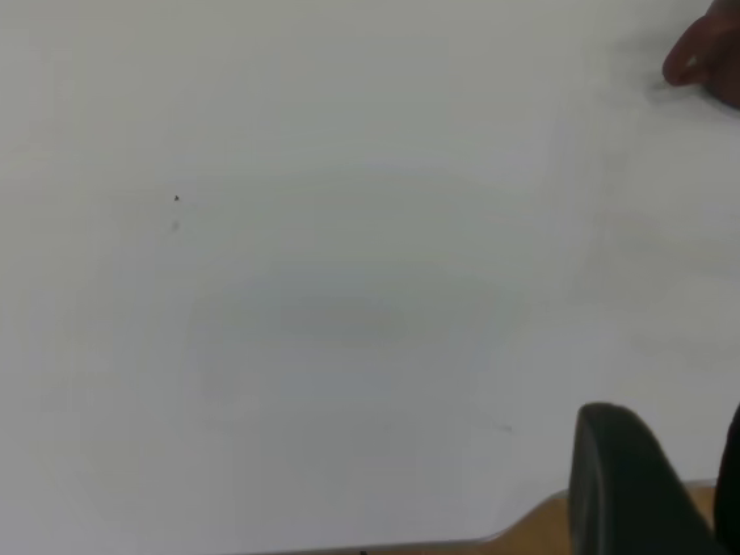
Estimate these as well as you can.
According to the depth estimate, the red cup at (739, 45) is 53 cm from the camera.
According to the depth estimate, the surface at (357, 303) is 51 cm from the camera.
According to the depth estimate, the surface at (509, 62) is 59 cm from the camera.
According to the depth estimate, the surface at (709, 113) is 57 cm from the camera.
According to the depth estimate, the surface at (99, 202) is 54 cm from the camera.
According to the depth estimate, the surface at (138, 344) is 50 cm from the camera.
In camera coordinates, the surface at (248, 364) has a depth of 49 cm.
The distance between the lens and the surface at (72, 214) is 54 cm.
